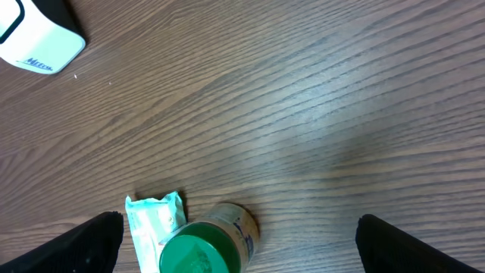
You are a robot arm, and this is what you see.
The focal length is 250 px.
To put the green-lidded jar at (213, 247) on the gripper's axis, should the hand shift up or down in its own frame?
down
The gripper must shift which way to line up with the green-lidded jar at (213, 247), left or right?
left
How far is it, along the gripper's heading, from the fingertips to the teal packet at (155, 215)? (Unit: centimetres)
13.9
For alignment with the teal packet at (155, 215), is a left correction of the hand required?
Yes.
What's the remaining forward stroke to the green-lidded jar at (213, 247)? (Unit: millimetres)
63
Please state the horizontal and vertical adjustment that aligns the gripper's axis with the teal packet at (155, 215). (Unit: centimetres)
left 9.5 / down 12.4
